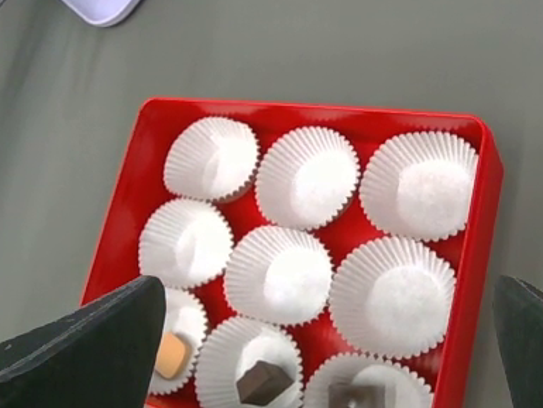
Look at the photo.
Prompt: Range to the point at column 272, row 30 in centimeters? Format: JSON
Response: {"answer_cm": 44.9}

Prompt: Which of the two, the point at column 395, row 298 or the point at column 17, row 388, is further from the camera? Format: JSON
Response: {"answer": "point at column 395, row 298"}

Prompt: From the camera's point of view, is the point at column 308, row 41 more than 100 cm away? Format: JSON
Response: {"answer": false}

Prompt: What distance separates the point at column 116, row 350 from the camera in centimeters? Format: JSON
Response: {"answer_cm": 12.0}

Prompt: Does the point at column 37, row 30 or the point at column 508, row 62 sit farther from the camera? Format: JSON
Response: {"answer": "point at column 37, row 30"}

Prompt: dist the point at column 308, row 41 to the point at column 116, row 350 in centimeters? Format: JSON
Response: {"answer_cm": 35.2}

